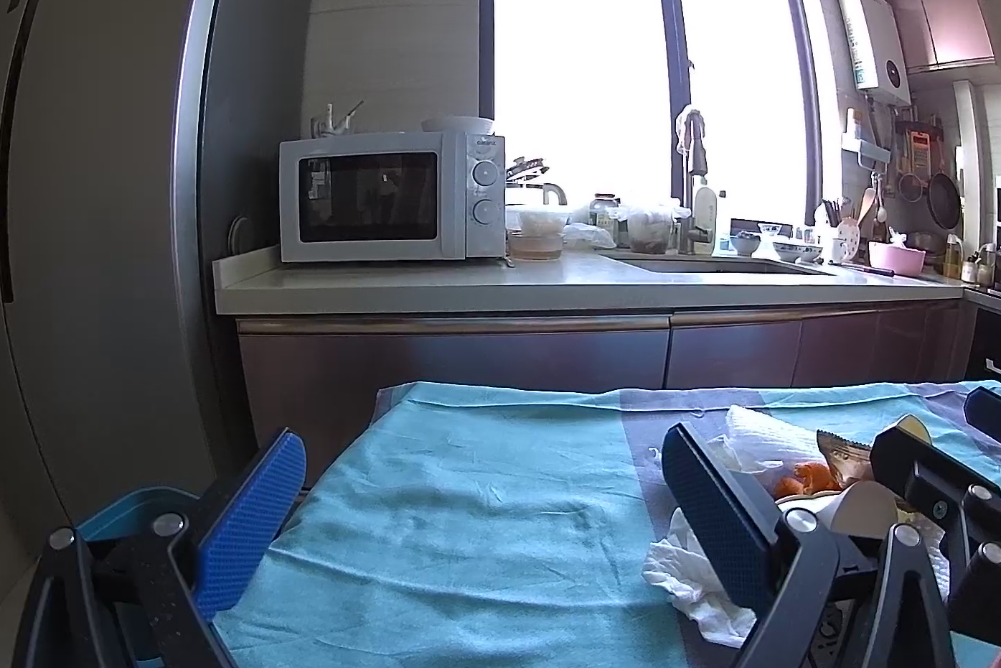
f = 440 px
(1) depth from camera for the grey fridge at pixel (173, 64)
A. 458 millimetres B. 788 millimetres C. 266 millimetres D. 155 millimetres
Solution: A
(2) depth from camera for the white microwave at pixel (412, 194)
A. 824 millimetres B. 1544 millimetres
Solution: A
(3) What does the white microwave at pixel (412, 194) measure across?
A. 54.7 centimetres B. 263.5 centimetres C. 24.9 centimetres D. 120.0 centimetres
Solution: C
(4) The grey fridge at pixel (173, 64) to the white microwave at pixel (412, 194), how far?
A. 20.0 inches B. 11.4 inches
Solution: A
